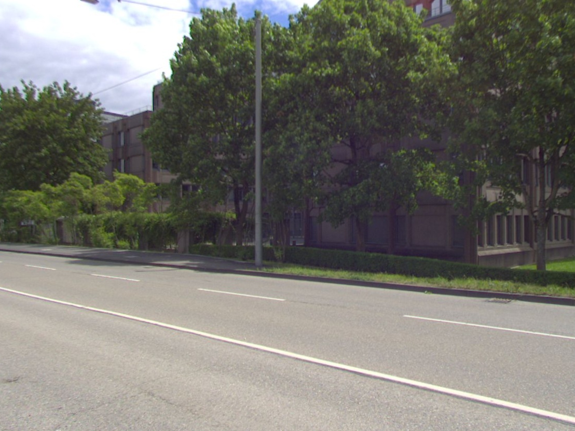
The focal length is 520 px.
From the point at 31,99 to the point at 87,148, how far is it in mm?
7008

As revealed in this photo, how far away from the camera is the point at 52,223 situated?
137 ft

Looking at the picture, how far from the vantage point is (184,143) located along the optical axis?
1010 inches

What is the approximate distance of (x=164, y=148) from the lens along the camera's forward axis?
2589cm

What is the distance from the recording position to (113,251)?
29.8 meters

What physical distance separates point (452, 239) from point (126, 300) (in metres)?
20.8

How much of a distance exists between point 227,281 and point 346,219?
7014 mm

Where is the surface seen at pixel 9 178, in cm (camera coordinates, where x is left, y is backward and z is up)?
(2442, -4799, 313)

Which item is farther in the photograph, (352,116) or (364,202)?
(352,116)

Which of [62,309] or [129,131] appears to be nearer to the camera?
[62,309]

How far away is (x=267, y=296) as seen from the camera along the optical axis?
455 inches

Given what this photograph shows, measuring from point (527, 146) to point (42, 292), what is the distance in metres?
13.8

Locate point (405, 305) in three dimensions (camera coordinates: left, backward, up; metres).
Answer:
(-2.31, -9.93, -1.71)

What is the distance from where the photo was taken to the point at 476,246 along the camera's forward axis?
26749 mm

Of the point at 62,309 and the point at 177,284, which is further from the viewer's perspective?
the point at 177,284

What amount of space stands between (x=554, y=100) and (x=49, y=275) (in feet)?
53.8

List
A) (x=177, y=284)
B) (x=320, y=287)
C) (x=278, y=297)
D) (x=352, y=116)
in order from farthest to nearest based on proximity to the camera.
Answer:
(x=352, y=116)
(x=177, y=284)
(x=320, y=287)
(x=278, y=297)

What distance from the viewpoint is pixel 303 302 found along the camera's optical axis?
34.2ft

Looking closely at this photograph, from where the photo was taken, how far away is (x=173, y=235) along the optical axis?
104ft

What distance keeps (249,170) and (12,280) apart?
11.6m

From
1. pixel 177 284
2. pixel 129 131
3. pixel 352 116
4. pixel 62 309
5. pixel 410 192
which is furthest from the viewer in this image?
pixel 129 131

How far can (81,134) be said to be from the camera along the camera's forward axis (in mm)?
48242

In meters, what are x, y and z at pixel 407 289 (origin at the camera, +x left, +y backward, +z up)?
(-2.93, -12.37, -1.76)
